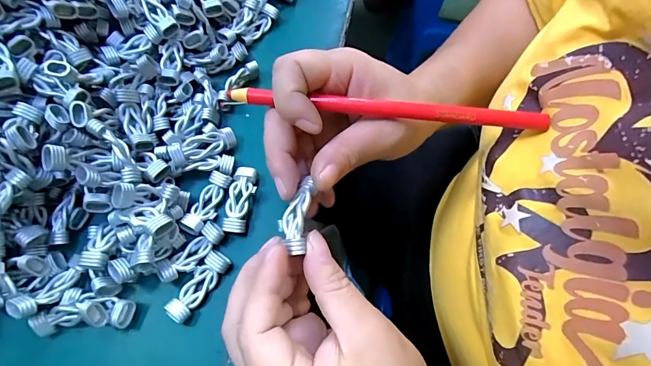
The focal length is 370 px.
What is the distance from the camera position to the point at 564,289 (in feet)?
0.523

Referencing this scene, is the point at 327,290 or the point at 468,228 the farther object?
the point at 468,228

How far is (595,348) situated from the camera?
13.6 centimetres

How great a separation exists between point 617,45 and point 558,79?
26 millimetres

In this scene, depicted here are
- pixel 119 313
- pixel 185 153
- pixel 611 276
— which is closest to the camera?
pixel 611 276

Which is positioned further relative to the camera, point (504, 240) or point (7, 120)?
point (7, 120)

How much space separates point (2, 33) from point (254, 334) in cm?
24.2

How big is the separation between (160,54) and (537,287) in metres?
0.289

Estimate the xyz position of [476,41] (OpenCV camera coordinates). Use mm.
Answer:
(110, -103, 270)

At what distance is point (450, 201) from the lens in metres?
0.305

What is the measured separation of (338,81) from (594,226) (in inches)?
5.42

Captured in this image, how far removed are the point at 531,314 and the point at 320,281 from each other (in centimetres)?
9.5

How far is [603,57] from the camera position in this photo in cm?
16.8

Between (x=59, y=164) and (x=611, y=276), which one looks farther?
(x=59, y=164)

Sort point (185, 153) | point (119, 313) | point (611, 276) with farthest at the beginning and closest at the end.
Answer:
1. point (185, 153)
2. point (119, 313)
3. point (611, 276)

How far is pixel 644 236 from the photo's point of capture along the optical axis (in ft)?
0.466

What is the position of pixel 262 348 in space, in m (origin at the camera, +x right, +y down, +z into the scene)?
(-0.026, 0.069, 0.154)

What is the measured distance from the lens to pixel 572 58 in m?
0.178

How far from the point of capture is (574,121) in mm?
179

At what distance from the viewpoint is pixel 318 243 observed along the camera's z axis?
0.607 ft

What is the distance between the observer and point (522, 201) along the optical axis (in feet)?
0.614

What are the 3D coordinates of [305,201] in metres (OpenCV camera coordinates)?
(-0.011, 0.010, 0.193)

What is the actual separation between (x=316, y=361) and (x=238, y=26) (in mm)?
259
